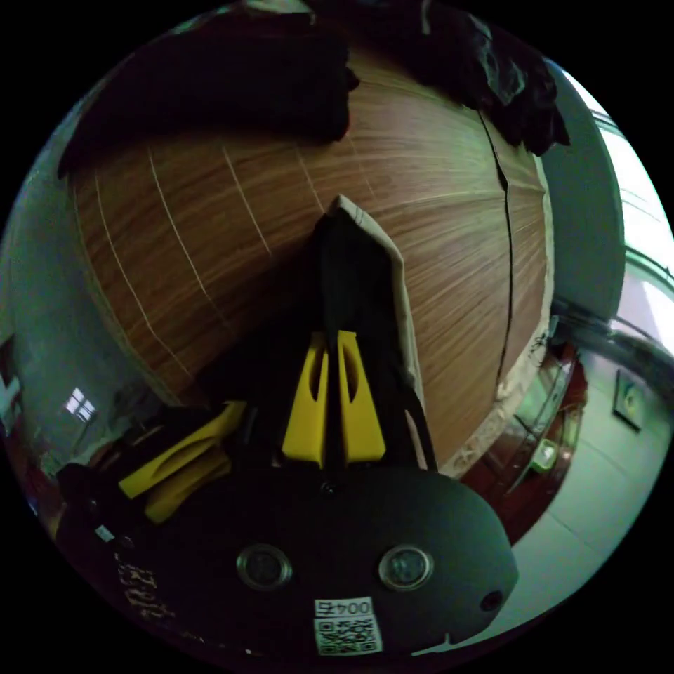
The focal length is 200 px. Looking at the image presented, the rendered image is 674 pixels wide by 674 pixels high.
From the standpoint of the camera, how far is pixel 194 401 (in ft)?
0.595

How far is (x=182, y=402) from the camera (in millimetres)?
176

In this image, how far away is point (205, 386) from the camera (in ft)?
0.599

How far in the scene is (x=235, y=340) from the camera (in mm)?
186
